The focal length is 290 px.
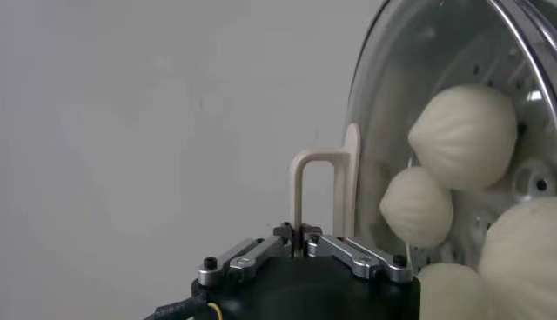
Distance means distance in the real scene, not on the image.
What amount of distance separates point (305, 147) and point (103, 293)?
500 millimetres

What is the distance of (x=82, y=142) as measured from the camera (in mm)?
546

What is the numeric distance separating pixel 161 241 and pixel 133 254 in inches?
2.50

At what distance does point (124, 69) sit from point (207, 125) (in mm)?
186

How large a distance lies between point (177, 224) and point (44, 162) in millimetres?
290

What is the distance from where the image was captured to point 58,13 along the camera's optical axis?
0.518m

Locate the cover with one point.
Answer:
[396,104]

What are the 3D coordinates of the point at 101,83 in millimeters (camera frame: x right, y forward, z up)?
(-331, 532, 152)

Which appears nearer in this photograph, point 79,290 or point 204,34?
point 204,34

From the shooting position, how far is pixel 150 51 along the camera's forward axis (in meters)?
0.521

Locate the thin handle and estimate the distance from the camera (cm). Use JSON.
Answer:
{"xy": [323, 188], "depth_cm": 54.5}

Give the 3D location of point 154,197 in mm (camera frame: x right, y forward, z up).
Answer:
(-235, 542, -63)

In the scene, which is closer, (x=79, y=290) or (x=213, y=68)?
(x=213, y=68)

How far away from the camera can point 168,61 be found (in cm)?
52.1

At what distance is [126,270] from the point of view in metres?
0.562

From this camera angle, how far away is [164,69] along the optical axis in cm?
52.3

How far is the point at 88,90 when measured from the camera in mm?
534

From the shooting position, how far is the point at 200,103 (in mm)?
526
